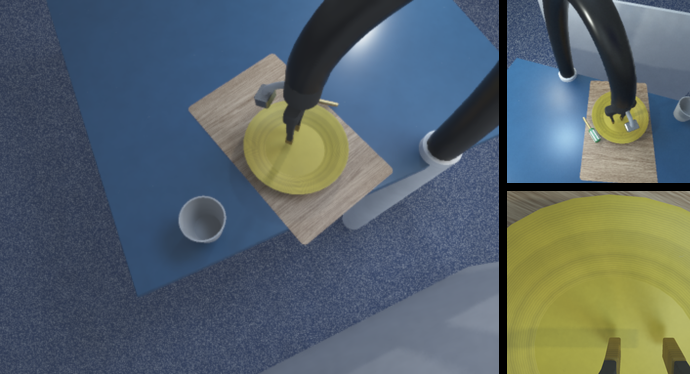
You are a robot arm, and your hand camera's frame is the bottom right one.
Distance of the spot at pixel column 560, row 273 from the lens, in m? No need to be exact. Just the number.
0.12
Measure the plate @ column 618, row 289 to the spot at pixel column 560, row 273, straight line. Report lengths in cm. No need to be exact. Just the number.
4
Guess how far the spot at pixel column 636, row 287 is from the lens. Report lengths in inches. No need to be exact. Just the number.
5
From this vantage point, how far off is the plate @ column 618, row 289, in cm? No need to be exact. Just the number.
12
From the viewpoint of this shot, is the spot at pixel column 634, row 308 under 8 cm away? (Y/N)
N
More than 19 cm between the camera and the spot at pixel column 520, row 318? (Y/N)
N
